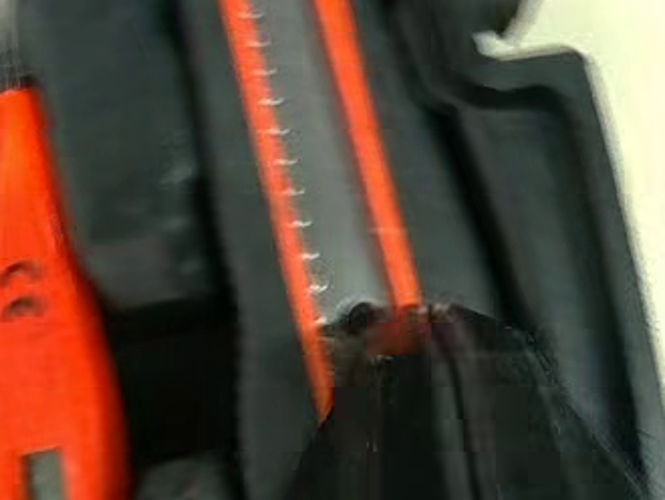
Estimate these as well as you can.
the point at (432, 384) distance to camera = 75mm.
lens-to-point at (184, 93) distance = 113mm.
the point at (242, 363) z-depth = 104mm.
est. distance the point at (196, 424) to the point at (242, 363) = 13mm.
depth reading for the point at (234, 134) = 109mm.
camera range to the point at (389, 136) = 110mm.
